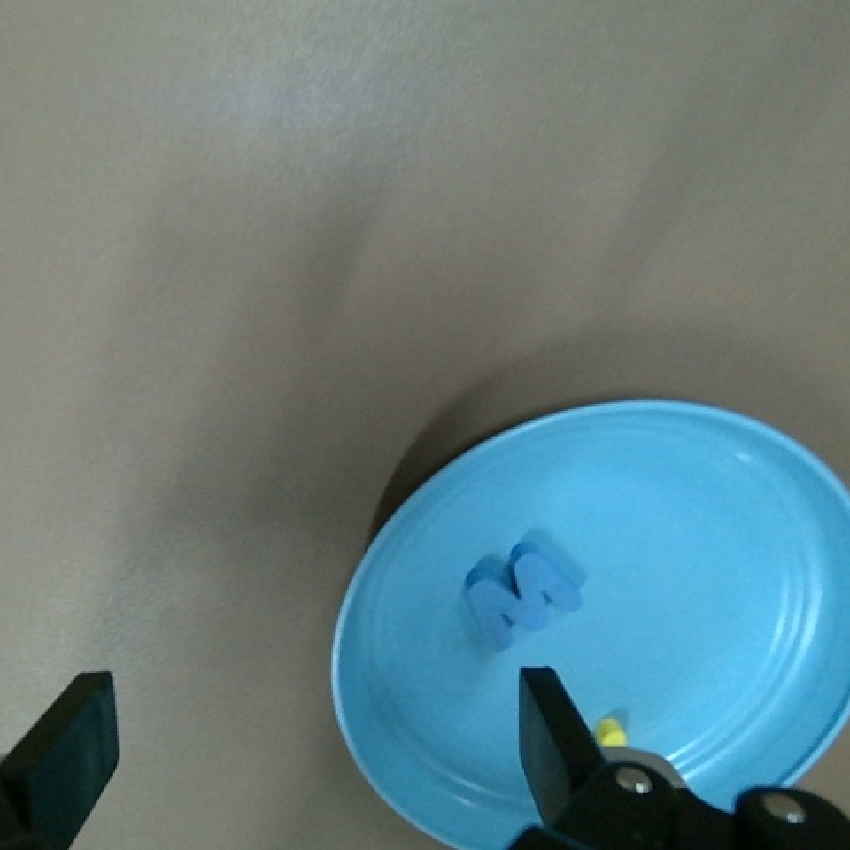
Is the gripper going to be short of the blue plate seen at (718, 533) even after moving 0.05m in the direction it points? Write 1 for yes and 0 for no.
1
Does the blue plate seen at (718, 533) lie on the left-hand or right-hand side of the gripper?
Should be right.
